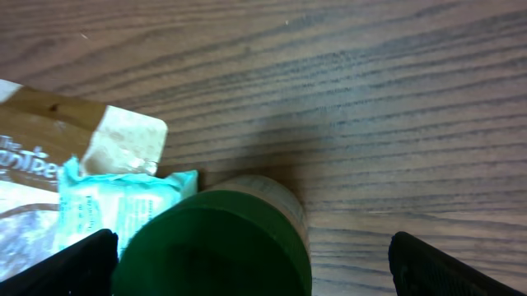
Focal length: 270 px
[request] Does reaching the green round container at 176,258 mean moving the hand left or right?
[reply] Left.
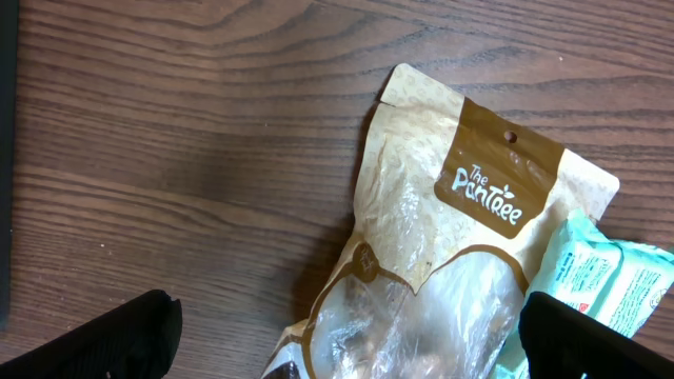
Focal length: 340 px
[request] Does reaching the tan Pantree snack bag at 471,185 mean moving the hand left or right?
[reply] Right.
